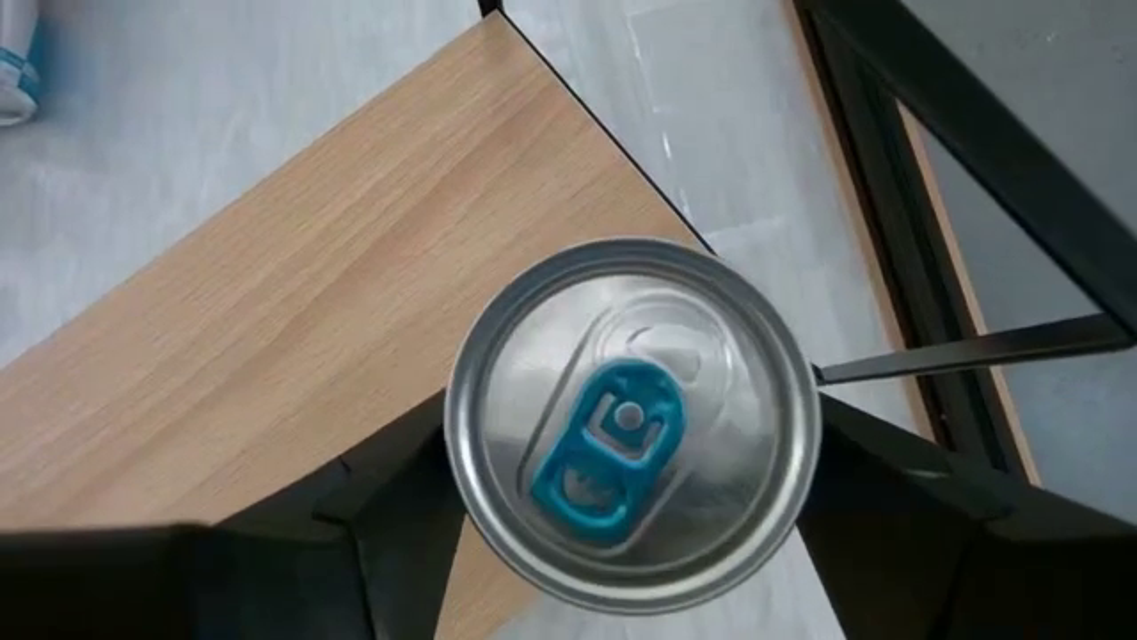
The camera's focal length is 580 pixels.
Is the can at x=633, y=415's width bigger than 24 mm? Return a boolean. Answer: true
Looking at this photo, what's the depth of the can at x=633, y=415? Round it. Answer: Roughly 0.08 m.
